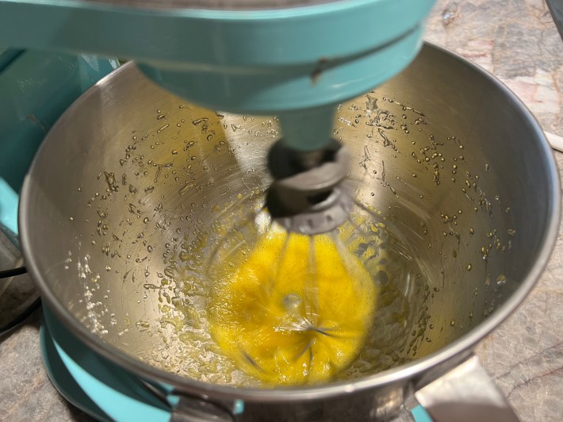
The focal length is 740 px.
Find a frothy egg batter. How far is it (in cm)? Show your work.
Location: (292, 308)
Opposite edges: (210, 329), (375, 289)
Size in the image = sqrt((375 - 210)^2 + (329 - 289)^2) = 170 px
Actual size ≈ 9.3 cm
Distance from the camera = focal length * actual size / size in the image = 740 * 9.3 / 170 = 40.5 cm
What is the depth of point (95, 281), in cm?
35.0
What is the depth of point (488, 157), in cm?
35.7
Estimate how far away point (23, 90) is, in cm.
34.0
